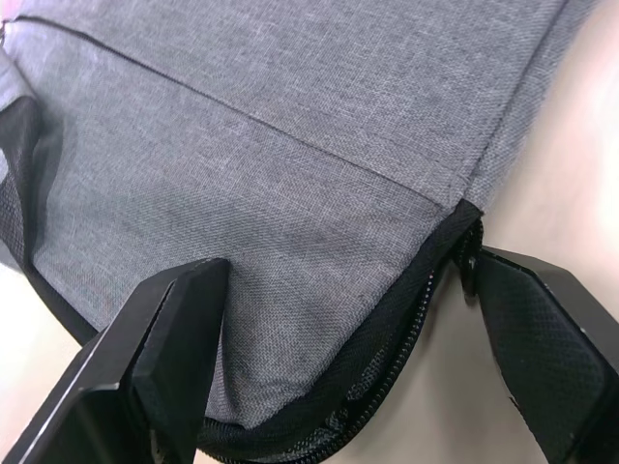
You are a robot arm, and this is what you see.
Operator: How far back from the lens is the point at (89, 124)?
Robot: about 5.2 inches
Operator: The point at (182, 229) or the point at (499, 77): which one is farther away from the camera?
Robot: the point at (182, 229)
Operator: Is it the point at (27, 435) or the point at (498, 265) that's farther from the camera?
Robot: the point at (498, 265)
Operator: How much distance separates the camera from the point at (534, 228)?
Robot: about 3.7 inches
